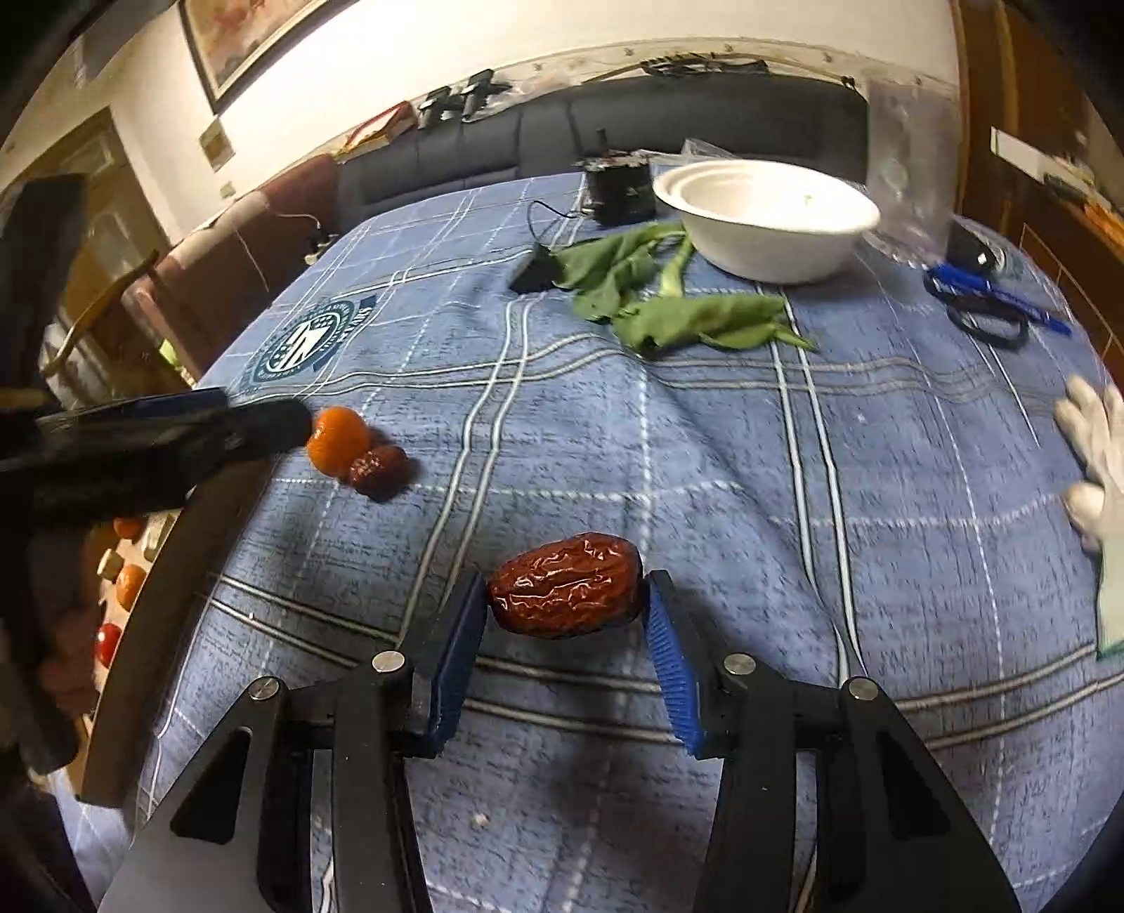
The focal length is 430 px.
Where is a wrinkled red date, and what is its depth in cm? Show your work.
Position in the image: (579, 584)
Endpoints: (492, 607), (641, 569)
Apparent size = sqrt((641 - 492)^2 + (607 - 569)^2) = 154 px
Actual size: about 4.1 cm
Distance = focal length * actual size / apparent size = 430 * 4.1 / 154 = 11.4 cm
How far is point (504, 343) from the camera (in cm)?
23.7
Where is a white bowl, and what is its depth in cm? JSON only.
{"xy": [786, 230], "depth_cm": 16.6}
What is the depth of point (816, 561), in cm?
12.5
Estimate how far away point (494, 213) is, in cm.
40.2
